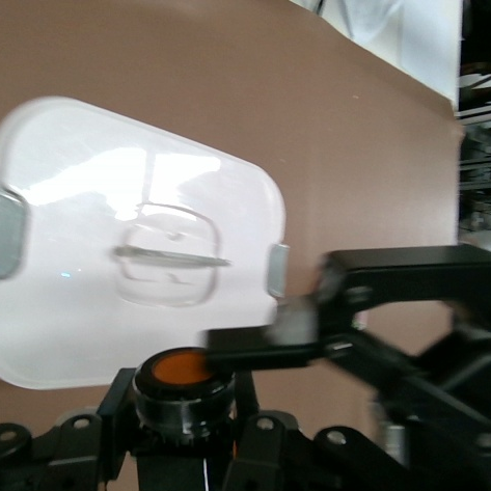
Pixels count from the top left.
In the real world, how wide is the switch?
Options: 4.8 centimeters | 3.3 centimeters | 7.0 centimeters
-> 3.3 centimeters
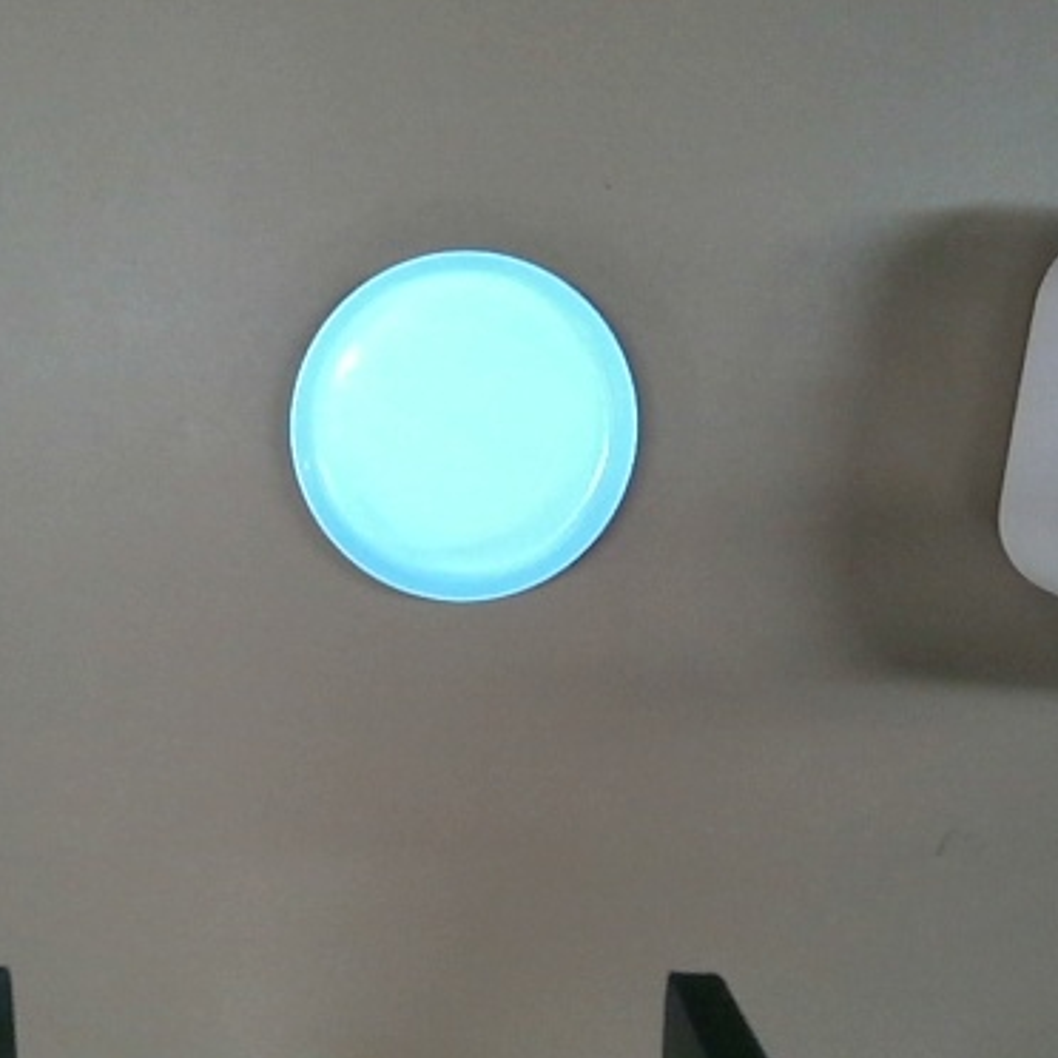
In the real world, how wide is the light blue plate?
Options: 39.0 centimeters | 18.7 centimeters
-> 18.7 centimeters
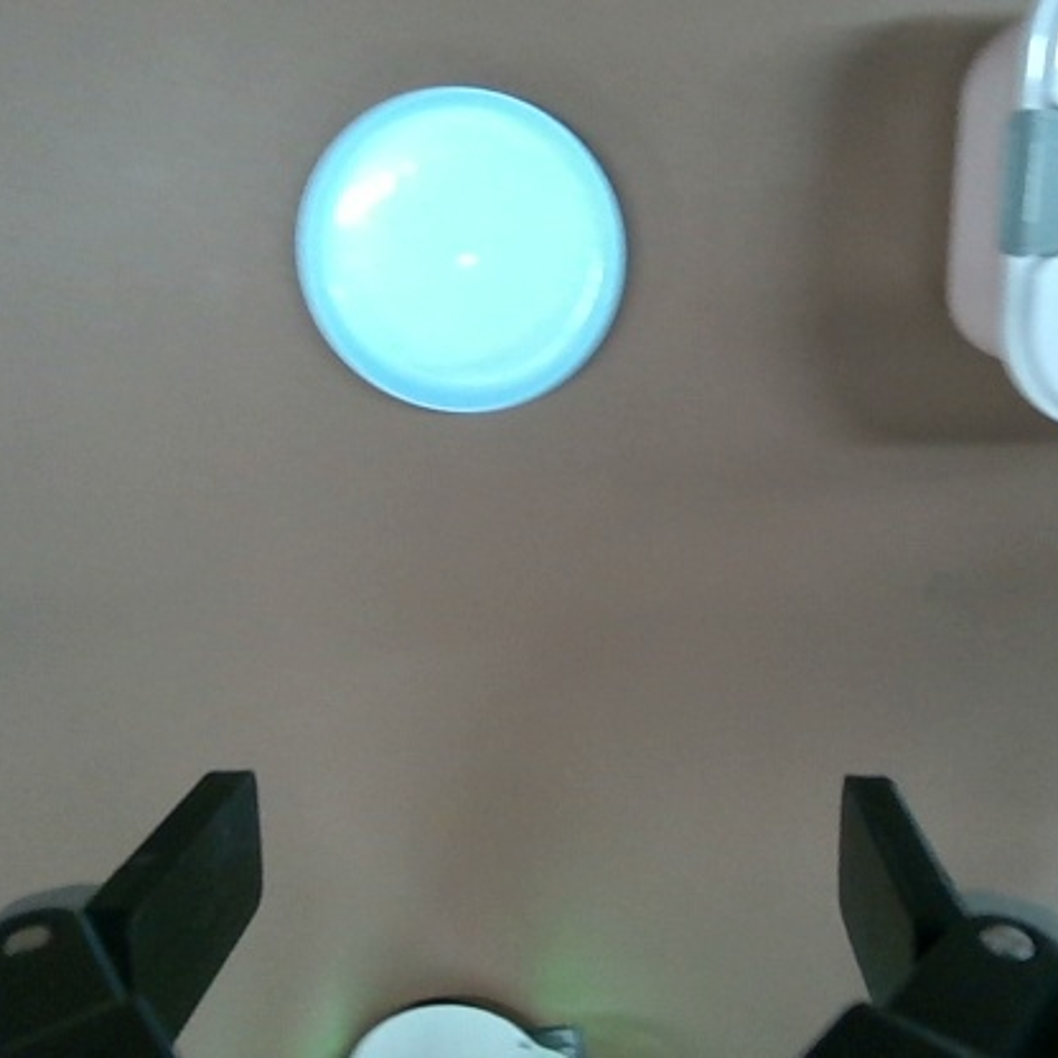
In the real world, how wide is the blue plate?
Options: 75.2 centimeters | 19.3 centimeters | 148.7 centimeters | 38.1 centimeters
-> 19.3 centimeters
